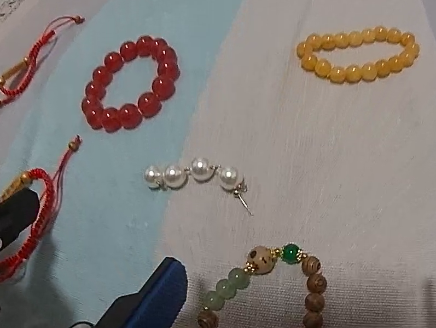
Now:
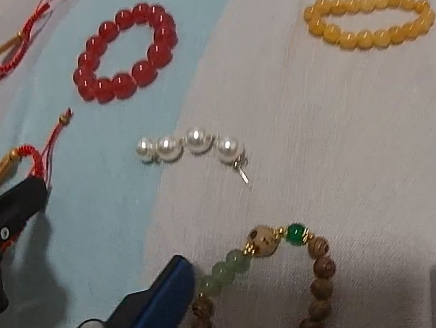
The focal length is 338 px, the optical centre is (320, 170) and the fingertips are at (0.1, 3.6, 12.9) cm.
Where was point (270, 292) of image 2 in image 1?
[269, 305]
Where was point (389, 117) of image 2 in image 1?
[375, 146]
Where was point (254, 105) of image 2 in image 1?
[252, 136]
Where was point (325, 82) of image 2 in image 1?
[316, 114]
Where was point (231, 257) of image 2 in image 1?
[233, 275]
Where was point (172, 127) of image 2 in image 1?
[177, 157]
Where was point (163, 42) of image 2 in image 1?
[166, 75]
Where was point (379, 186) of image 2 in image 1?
[366, 210]
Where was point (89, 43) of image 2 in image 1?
[96, 73]
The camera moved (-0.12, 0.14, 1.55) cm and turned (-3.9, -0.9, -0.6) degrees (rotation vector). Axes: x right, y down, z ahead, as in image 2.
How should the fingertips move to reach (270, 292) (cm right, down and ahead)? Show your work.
Match in image 1: (269, 305)
Lens distortion: too large to triangulate
Depth: about 12.1 cm
Right of the camera: about -1.9 cm
Down from the camera: about 4.6 cm
Offset = (right, down, depth) - fingertips = (-1.9, 4.6, 12.1) - (0.1, 3.6, 12.9) = (-2.0, 1.0, -0.8) cm
If I closed now, would that point be between the fingertips? yes
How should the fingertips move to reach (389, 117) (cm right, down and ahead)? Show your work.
Match in image 1: (375, 146)
Lens distortion: small
Corrected for the turn = (375, 146) rotated by (3.9, 0.9, 0.6) degrees = (381, 123)
Shift in x = 381 - 389 = -8 px, too small to triangulate
Depth: about 15.6 cm
Right of the camera = (x - centre x) * depth / focal length = (389 - 320) * 15.6 / 338 = 3.2 cm
Down from the camera = (y - centre y) * depth / focal length = (117 - 170) * 15.6 / 338 = -2.4 cm
Offset = (right, down, depth) - fingertips = (3.2, -2.4, 15.6) - (0.1, 3.6, 12.9) = (3.1, -6.0, 2.7) cm
If I closed now, would that point be between the fingertips? no
